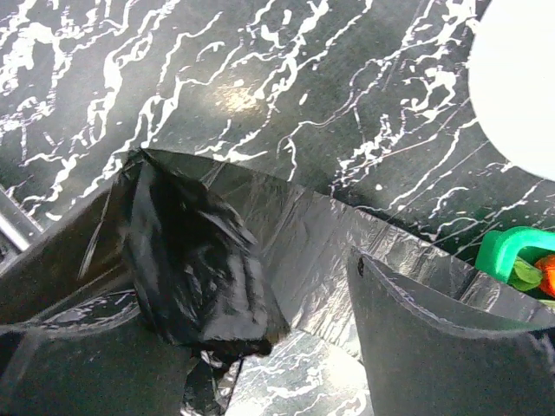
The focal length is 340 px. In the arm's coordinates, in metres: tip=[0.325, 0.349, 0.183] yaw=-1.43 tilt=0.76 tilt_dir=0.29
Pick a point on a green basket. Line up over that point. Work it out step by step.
Green basket: at (529, 243)
Where the gripper would land: (304, 209)
Offset right in the image ≈ 0.160 m
Offset up in the image ≈ -0.016 m
Image right, in the arm's axes = (cos(yaw), sin(yaw)) = (cos(-1.43), sin(-1.43)) = (0.140, -0.990)
Image up, in the arm's axes = (-sin(yaw), cos(yaw)) = (0.990, 0.140)
Move = offset right * image right + offset up * image up = 0.160 * (0.140, -0.990) + (-0.016) * (0.990, 0.140) = (0.007, -0.161) m
New position = tip + move = (0.325, 0.349) + (0.007, -0.161) = (0.332, 0.188) m
Length of the move = sqrt(0.007^2 + (-0.161)^2) = 0.161 m
Lined up before moving (within 0.02 m)? 0.161 >= 0.02, so no
